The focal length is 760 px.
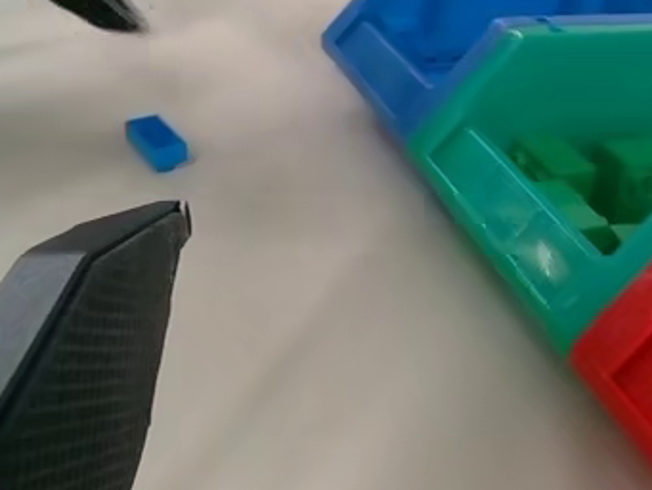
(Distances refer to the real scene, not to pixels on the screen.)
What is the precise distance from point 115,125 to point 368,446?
0.694 ft

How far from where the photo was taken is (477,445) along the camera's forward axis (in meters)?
0.218

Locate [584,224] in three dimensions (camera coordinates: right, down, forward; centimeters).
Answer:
(8.9, -0.7, 25.5)

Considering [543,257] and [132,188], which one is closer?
[543,257]

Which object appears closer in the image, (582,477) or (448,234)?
(582,477)

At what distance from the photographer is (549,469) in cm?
21.1

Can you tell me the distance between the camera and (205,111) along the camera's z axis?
0.377 m

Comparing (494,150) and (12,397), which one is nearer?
(12,397)

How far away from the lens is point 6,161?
1.083ft

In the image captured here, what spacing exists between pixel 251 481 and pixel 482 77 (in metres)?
0.166

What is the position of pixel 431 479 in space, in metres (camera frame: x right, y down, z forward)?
(0.029, 0.063, 0.209)

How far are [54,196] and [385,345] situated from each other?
0.491 feet

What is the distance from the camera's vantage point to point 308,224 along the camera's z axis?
0.998 ft

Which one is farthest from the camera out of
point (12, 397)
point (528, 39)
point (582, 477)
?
point (528, 39)

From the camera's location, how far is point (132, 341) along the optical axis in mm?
86

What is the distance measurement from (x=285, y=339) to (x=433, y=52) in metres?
0.207

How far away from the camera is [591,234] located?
254 mm

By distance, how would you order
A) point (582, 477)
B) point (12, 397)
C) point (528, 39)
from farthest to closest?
point (528, 39) → point (582, 477) → point (12, 397)

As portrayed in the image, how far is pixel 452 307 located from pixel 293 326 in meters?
0.055

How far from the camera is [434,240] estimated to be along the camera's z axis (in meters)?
0.298

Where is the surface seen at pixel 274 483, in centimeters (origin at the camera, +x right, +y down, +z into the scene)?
(-1.3, 6.2, 20.8)

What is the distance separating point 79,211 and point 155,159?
39 millimetres

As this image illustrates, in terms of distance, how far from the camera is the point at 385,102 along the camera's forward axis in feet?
1.068
